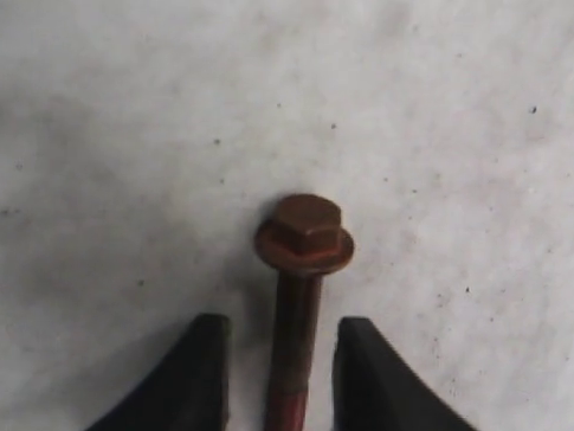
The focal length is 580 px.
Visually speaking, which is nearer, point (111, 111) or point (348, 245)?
point (111, 111)

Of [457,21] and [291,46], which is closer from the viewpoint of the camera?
[291,46]

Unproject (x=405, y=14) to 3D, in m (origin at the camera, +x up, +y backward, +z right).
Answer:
(0.042, -0.123, 0.025)

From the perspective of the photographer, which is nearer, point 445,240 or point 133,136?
point 133,136

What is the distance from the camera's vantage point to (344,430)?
109 millimetres

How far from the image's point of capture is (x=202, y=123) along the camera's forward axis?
0.102 metres

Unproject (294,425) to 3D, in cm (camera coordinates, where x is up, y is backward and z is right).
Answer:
(-5.1, -14.3, 0.2)

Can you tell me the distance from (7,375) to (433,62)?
10.7 cm

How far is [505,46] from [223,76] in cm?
8.3

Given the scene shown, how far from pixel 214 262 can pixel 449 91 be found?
0.071 meters

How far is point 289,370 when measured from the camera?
0.133m

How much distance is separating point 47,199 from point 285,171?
1.84 inches

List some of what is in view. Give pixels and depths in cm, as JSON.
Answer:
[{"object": "brown flange bolt", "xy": [300, 239], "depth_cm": 11.1}, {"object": "counter", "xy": [76, 84], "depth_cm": 8.7}]

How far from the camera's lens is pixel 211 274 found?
0.384ft

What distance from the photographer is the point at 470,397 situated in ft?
0.706

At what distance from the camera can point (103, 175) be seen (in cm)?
9.5

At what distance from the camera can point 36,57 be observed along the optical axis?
82mm

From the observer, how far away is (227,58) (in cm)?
10.1
